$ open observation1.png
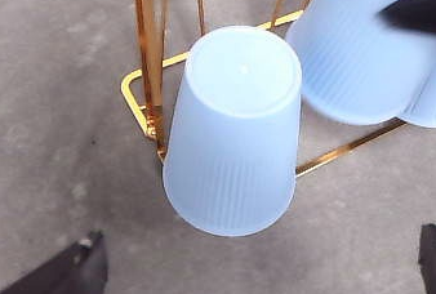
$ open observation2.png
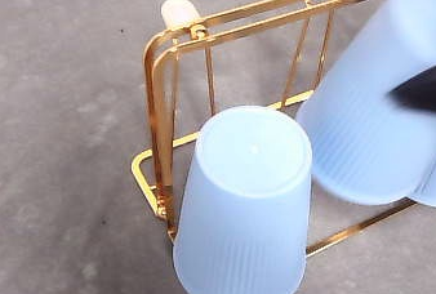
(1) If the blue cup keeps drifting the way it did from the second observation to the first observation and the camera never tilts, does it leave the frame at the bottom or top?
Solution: Top
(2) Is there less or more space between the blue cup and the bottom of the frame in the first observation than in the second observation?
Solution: More
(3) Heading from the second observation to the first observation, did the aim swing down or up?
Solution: Down
